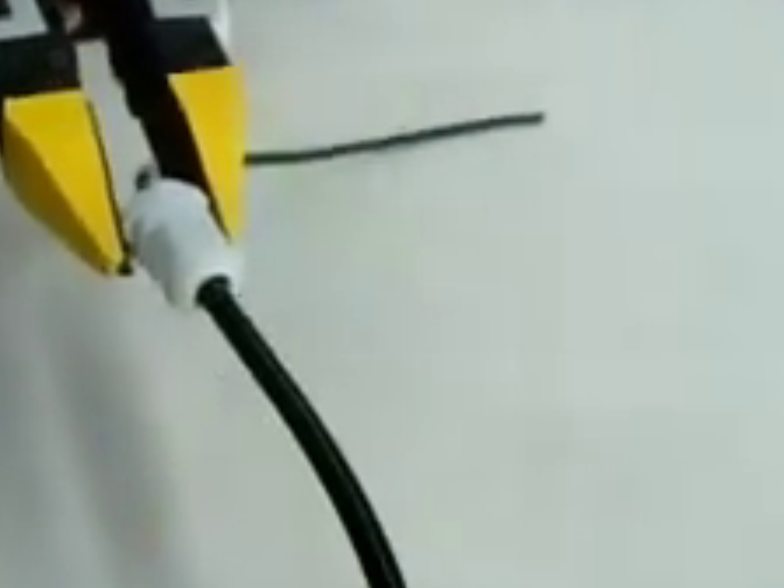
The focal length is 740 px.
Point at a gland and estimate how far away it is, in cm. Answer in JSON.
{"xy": [169, 246], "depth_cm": 16.4}
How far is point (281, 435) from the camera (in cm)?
25.5
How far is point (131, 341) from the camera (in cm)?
28.4
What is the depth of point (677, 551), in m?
0.224
